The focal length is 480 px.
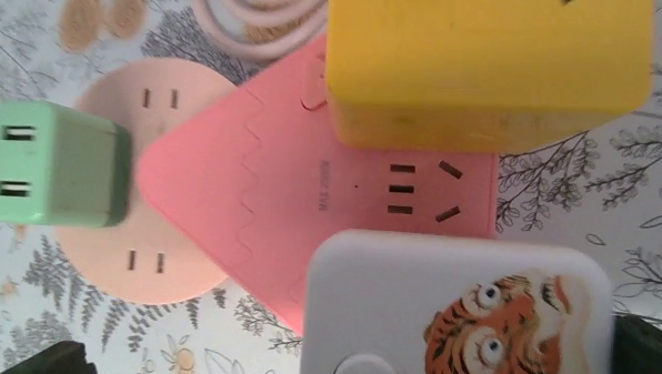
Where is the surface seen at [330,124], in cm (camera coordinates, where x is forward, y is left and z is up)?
(15.0, 0.0, 1.9)

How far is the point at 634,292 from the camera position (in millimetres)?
151

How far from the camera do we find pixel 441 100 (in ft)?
0.292

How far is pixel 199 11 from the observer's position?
235mm

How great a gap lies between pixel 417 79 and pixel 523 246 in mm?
37

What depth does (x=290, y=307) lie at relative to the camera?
0.146 meters

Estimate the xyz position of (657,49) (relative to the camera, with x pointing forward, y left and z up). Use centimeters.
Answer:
(15.5, -10.3, 4.4)

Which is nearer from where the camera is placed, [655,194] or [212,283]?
[655,194]

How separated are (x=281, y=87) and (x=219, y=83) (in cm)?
4.6

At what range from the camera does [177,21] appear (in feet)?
0.810

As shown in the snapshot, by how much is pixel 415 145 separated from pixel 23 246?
26.7 centimetres

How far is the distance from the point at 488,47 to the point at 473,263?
39 mm

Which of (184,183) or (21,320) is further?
(21,320)

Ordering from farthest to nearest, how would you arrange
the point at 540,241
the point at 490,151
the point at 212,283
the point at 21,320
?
the point at 21,320, the point at 212,283, the point at 540,241, the point at 490,151

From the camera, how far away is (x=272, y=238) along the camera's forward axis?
14.9 cm

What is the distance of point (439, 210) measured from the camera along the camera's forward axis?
145 mm

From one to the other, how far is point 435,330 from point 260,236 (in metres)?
0.076

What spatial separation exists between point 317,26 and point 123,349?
18.9cm

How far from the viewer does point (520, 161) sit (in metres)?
0.169

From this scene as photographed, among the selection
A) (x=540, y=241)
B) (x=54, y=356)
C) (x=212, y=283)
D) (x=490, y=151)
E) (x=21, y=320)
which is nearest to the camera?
(x=54, y=356)

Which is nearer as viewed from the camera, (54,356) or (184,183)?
(54,356)

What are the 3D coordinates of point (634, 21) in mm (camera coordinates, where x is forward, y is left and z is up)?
(87, -54, 30)

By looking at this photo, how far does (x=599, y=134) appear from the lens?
159mm
